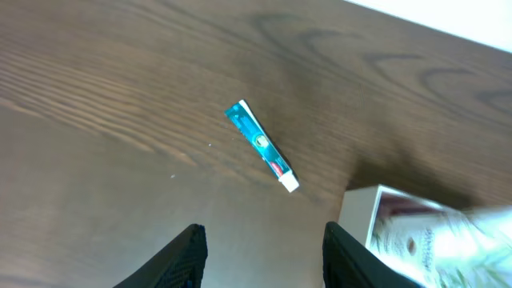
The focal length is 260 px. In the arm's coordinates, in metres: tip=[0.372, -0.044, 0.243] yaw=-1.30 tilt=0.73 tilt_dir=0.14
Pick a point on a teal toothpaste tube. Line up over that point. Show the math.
Teal toothpaste tube: pixel (238, 113)
Going straight down, the gripper lands at: (233, 221)
Error right in the image ≈ 0.001 m
Error up in the image ≈ 0.146 m
Image right, in the arm's axes = (cos(yaw), sin(yaw)) = (cos(-1.30), sin(-1.30)) = (0.267, -0.964)
Image up, in the arm's axes = (-sin(yaw), cos(yaw)) = (0.964, 0.267)
Move = error right * image right + error up * image up = 0.001 * (0.267, -0.964) + 0.146 * (0.964, 0.267) = (0.141, 0.038) m
Goal = tip + move = (0.372, -0.044) + (0.141, 0.038) = (0.513, -0.006) m
Distance to move = sqrt(0.141^2 + 0.038^2) = 0.146 m
Already lined up (within 0.02 m)? 0.146 >= 0.02, so no
